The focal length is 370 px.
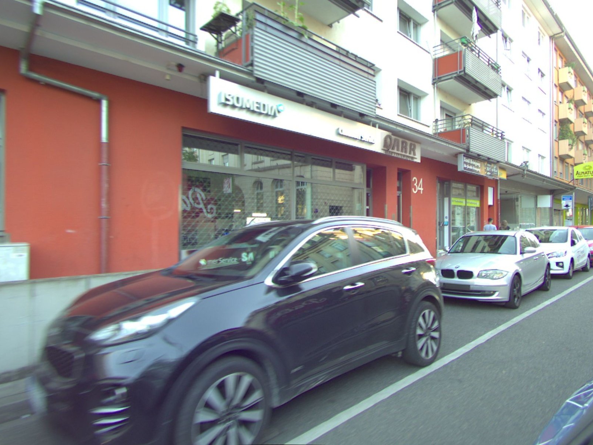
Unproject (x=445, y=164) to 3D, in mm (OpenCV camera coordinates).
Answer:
(6155, -2304, 15418)

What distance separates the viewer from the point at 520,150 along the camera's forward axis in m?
22.9

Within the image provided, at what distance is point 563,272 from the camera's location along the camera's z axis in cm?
1075

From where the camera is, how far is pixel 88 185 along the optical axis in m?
6.01

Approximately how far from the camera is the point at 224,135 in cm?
799

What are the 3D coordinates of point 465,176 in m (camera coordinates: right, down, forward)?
(7.53, -1.97, 16.74)

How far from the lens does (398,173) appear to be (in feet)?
45.5

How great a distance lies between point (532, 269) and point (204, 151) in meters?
8.05

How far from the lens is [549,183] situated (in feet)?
85.2

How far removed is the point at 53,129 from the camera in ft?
18.6

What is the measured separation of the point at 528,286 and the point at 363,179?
5433mm

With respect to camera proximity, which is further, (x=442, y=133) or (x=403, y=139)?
(x=442, y=133)

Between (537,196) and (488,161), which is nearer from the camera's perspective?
(488,161)

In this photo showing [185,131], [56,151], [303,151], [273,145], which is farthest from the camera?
[303,151]

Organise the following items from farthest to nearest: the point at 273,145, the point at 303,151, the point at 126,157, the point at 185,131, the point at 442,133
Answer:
the point at 442,133 > the point at 303,151 > the point at 273,145 > the point at 185,131 > the point at 126,157

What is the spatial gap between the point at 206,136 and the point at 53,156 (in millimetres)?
2923

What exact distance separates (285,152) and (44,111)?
598 centimetres

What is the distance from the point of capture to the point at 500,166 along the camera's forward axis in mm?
16228

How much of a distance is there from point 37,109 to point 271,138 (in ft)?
15.5

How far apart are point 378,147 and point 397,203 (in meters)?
3.53

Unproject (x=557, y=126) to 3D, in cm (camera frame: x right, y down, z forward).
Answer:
(1968, -698, 2844)

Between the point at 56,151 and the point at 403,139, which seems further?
the point at 403,139

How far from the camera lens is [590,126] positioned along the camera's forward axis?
34.8m
